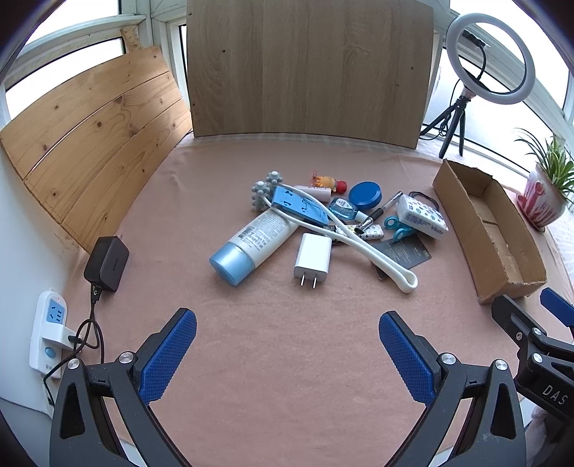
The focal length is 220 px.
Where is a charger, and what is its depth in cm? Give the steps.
Pixel: (314, 257)
Opposite edges: (309, 279), (318, 235)
Span in the image = √((318 - 309)² + (279 - 235)²) = 45 px
Physical span ≈ 5.2 cm
Distance from the camera = focal length · physical span / span in the image = 220 · 5.2 / 45 = 25.4 cm
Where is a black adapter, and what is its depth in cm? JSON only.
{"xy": [108, 258], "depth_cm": 21.0}
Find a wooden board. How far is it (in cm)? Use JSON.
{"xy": [323, 67], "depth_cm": 34.8}
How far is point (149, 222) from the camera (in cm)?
29.0
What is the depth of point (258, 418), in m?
0.155
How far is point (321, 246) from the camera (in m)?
0.243
